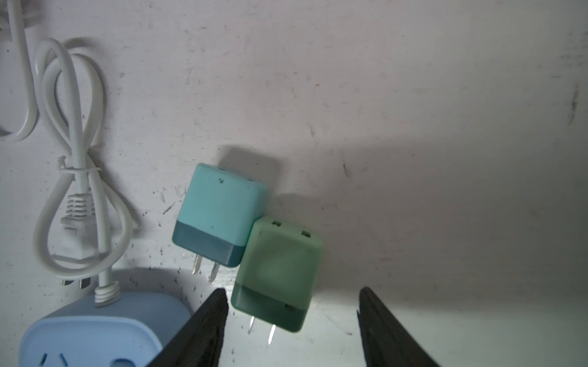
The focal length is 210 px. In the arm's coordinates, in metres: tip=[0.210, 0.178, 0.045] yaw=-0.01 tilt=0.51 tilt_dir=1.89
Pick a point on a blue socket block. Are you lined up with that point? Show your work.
Blue socket block: at (223, 204)
Going straight down, the gripper lands at: (294, 286)
Offset right in the image: about -0.036 m
Offset up in the image: about 0.039 m
Image right, in the arm's axes = (cos(yaw), sin(yaw)) = (cos(-0.01), sin(-0.01)) = (1.000, -0.010)
Image up, in the arm's axes = (-sin(yaw), cos(yaw)) = (0.010, 1.000)
Move = offset right * image right + offset up * image up = -0.036 * (1.000, -0.010) + 0.039 * (0.010, 1.000) = (-0.036, 0.039) m
Target = tip + move = (0.210, 0.178) + (-0.036, 0.039) = (0.174, 0.217) m
Length of the move = sqrt((-0.036)^2 + 0.039^2) = 0.053 m
Lined up (within 0.02 m)? 0.053 >= 0.02, so no
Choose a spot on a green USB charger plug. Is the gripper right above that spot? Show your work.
Green USB charger plug: at (282, 255)
Going straight down, the gripper lands at: (294, 286)
Offset right in the image: about -0.005 m
Offset up in the image: about 0.015 m
Image right, in the arm's axes = (cos(yaw), sin(yaw)) = (cos(-0.01), sin(-0.01)) = (1.000, -0.010)
Image up, in the arm's axes = (-sin(yaw), cos(yaw)) = (0.010, 1.000)
Move = offset right * image right + offset up * image up = -0.005 * (1.000, -0.010) + 0.015 * (0.010, 1.000) = (-0.005, 0.015) m
Target = tip + move = (0.210, 0.178) + (-0.005, 0.015) = (0.205, 0.193) m
Length of the move = sqrt((-0.005)^2 + 0.015^2) = 0.016 m
Lined up (within 0.02 m)? 0.016 < 0.02, so yes
